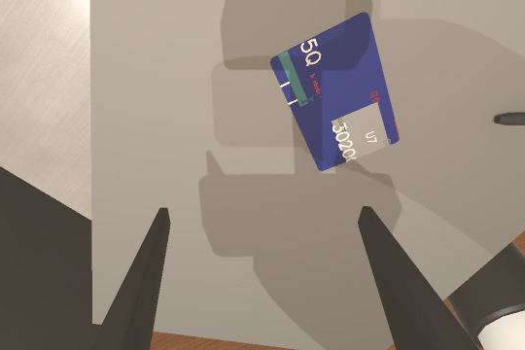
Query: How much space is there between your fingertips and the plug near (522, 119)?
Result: Approx. 17.6 cm
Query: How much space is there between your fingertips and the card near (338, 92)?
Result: Approx. 10.0 cm
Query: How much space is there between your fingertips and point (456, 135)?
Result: Approx. 15.6 cm
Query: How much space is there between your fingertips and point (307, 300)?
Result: Approx. 22.9 cm
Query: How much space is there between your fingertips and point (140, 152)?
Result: Approx. 11.8 cm
